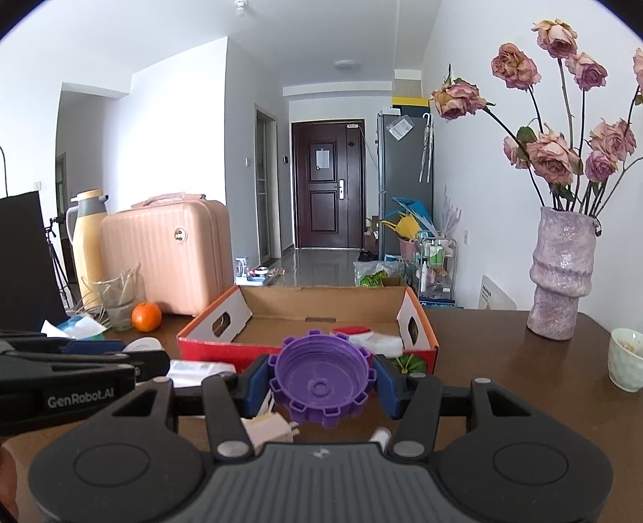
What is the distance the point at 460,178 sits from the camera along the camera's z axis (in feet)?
5.780

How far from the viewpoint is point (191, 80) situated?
2.261 metres

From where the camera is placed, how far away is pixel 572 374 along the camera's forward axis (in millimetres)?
332

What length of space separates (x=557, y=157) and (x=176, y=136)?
10.412 ft

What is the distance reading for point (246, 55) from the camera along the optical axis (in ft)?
8.263

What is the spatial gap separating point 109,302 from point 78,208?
0.329 metres

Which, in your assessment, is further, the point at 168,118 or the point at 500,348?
the point at 168,118

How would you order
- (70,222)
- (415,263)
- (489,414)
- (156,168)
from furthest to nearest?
(156,168) > (415,263) > (70,222) > (489,414)

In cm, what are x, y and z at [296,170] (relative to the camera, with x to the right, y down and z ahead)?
(-41.7, -192.8, 452.3)

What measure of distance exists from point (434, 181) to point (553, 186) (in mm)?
2549

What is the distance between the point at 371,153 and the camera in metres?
4.236

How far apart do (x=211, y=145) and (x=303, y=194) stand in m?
2.295

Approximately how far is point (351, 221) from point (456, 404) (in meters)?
4.725

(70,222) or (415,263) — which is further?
(415,263)

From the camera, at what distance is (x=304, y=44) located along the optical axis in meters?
2.450

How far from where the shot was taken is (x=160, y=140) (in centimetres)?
252.0

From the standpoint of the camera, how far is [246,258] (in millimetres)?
3269

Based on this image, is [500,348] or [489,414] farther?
[500,348]

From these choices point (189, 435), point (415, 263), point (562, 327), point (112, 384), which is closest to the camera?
point (112, 384)

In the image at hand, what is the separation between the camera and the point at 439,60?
181.9 centimetres

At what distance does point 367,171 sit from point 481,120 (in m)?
3.239

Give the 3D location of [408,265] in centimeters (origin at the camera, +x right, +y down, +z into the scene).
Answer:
(73.3, -21.8, 249.1)

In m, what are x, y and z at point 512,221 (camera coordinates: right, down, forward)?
(0.789, -0.285, 1.036)
